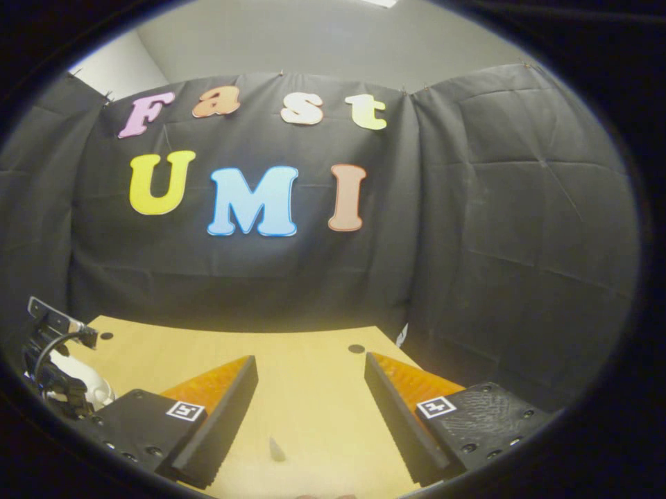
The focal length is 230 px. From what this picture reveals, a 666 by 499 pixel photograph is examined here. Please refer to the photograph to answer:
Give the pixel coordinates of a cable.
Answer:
(52, 346)

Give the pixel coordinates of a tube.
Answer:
(277,450)

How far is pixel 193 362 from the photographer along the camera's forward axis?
43.0 cm

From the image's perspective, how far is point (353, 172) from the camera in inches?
35.09

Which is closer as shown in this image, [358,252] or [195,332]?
[195,332]

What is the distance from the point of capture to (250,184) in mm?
754

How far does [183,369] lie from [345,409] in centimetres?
40.2

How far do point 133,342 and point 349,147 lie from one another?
1.128 meters

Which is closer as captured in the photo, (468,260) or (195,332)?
(195,332)

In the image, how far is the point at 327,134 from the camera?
853mm

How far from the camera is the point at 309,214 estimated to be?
83.0cm

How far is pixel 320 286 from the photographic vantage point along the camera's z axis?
0.867m

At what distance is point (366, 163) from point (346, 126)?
0.214 metres

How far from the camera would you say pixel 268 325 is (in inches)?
31.33

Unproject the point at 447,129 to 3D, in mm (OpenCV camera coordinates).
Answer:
(524, -611, 796)

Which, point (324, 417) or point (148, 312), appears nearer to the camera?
point (324, 417)

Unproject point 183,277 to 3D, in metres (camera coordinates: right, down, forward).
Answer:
(-0.530, 0.103, 0.684)

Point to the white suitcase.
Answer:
(91, 388)

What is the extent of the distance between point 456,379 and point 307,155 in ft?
3.766

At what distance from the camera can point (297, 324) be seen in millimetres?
836
